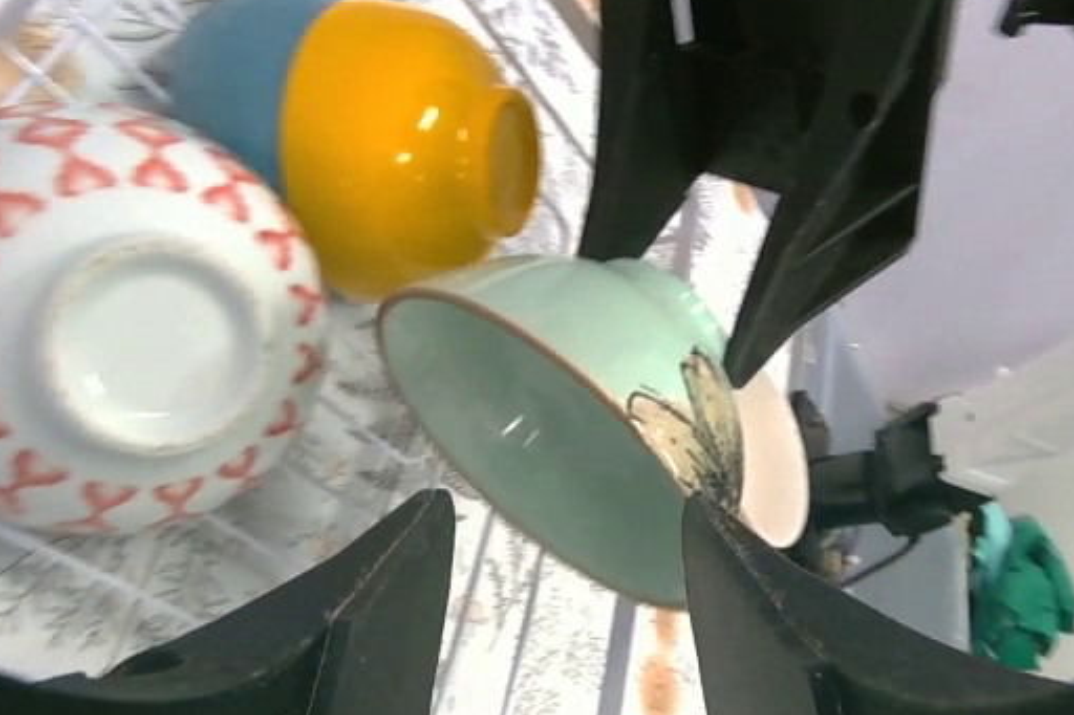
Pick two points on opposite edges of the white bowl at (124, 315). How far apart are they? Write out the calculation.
Physical span ~ 10.4 cm
Opposite edges: (122, 105), (122, 531)
Apparent span = 531 - 105 = 426 px
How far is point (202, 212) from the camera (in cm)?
19.4
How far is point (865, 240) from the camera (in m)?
0.254
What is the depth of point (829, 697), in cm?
6.7
